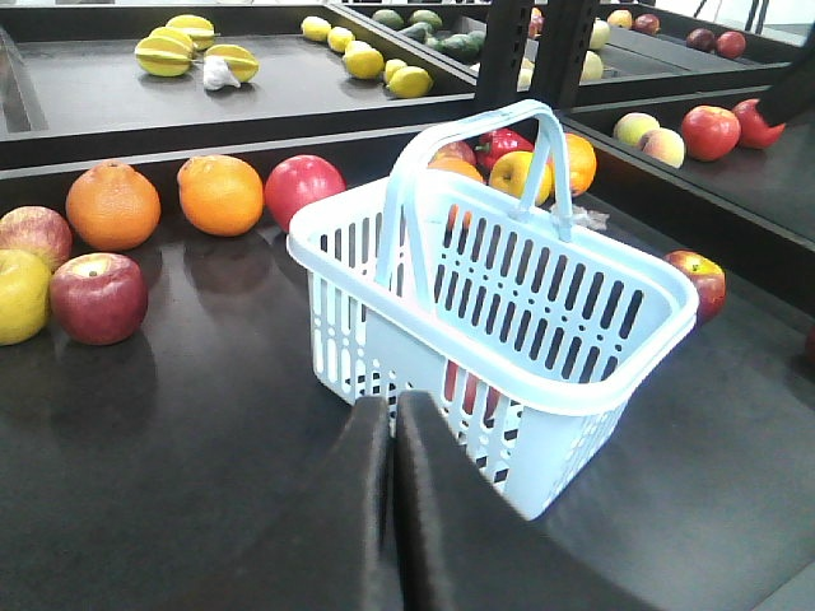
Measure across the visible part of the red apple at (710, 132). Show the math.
True size ≈ 9.2 cm
Edges: (710, 106), (710, 159)
Size in the image = 159 - 106 = 53 px
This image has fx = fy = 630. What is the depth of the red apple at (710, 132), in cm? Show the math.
Distance from the camera = focal length * true size / size in the image = 630 * 9.2 / 53 = 109.4 cm
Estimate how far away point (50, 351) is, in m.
0.56
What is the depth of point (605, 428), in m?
0.47
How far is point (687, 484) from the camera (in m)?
0.50
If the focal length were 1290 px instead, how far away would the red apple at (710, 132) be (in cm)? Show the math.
Distance from the camera = focal length * true size / size in the image = 1290 * 9.2 / 53 = 223.9 cm
